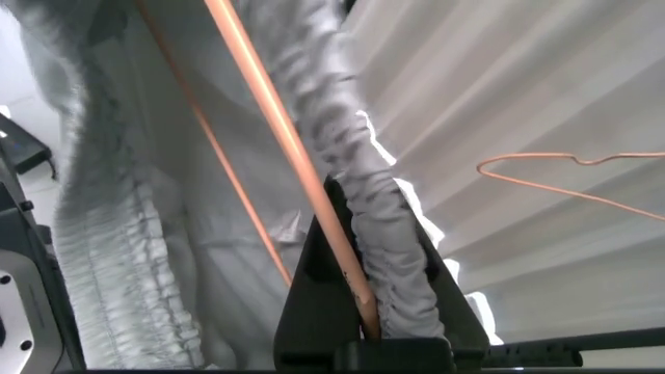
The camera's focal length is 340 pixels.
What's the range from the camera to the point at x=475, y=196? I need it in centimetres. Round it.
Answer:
128 centimetres.
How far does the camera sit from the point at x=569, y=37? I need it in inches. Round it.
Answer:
36 inches.
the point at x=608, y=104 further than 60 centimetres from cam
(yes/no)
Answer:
Yes.
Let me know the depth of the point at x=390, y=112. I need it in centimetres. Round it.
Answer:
152 centimetres.
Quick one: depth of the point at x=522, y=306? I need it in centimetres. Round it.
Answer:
126 centimetres.
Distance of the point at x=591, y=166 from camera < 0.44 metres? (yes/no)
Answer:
No.
